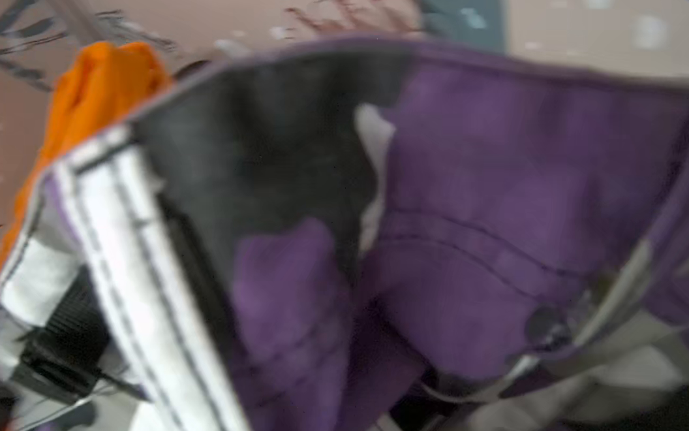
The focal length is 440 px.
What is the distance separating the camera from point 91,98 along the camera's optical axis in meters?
0.414

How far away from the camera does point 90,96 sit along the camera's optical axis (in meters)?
0.414

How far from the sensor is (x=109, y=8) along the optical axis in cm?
66.4

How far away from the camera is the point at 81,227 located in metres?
0.047

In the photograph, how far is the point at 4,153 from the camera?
2.057 ft

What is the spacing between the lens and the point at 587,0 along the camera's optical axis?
41.9 cm

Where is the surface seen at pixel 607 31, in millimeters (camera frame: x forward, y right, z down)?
(433, 232, -154)

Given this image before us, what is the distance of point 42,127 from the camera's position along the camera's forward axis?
0.670m

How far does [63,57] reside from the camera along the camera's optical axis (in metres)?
0.686

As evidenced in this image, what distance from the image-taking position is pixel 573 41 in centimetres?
45.0
